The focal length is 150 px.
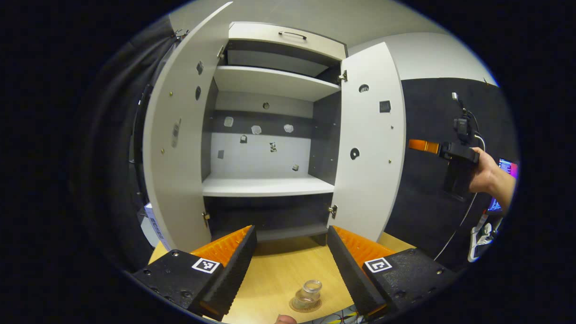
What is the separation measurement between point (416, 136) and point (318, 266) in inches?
43.23

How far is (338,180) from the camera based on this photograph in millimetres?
518

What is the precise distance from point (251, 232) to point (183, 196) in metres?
0.200

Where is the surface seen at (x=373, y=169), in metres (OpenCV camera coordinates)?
(0.237, 0.022, 0.372)

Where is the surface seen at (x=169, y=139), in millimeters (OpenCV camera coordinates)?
(-184, -40, 178)

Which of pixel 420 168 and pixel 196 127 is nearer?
pixel 196 127

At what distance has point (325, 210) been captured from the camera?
0.604m

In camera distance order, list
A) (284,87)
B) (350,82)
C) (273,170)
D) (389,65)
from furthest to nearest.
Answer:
(273,170)
(284,87)
(350,82)
(389,65)

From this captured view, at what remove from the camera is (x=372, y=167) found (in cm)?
37.6

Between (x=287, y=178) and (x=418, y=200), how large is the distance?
40.45 inches

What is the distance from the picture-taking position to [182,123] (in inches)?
8.85

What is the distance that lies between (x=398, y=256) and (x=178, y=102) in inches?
13.45

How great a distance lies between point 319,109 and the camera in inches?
27.39

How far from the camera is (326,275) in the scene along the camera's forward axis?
1.250 ft

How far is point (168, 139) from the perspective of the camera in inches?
6.94

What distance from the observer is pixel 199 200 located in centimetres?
34.3

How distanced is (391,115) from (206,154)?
0.656 meters

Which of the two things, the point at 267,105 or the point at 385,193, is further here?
the point at 267,105

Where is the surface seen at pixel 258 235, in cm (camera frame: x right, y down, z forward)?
(-10.9, 30.2, 47.9)

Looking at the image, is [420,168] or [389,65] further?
[420,168]

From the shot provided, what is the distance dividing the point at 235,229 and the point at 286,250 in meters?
0.245

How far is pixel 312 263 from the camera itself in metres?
0.460

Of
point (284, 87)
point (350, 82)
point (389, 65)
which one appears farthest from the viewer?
point (284, 87)
